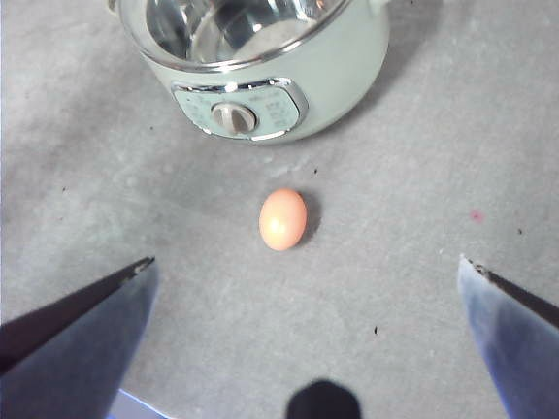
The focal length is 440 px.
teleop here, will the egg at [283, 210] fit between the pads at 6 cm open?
yes
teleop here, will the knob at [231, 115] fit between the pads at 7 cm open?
yes
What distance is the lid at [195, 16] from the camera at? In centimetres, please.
~46.5 cm
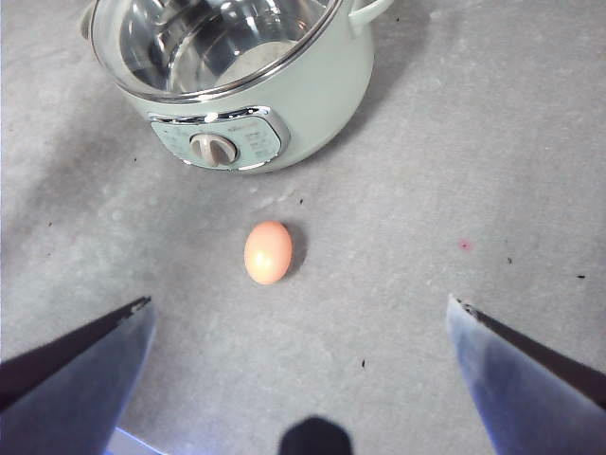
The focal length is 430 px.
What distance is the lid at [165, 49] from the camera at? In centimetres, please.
~43.5 cm
